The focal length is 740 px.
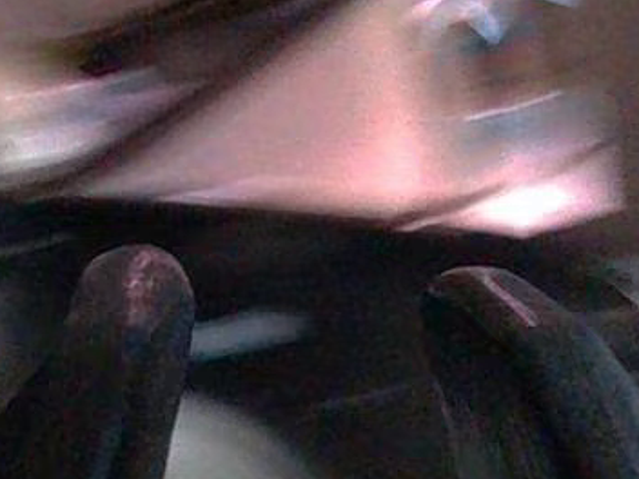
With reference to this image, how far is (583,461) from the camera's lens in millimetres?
66

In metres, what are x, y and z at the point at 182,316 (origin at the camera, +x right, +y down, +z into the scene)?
(-0.017, 0.009, 0.090)

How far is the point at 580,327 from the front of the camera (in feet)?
0.266

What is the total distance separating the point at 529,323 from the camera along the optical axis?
81mm

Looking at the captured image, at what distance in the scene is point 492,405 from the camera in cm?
8.3

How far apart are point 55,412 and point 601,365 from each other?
0.172 ft

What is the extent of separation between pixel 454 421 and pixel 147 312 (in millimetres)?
43

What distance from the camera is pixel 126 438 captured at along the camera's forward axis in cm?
6.6

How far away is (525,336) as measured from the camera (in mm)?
79

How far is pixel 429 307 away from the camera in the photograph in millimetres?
105

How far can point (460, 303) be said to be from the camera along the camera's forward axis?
92mm

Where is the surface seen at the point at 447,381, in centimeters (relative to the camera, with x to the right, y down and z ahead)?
(1.6, 1.9, 9.9)

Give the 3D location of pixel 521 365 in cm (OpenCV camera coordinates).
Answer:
(2.0, 1.3, 7.6)

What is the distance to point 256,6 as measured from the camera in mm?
828

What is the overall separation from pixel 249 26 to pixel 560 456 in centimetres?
80.0
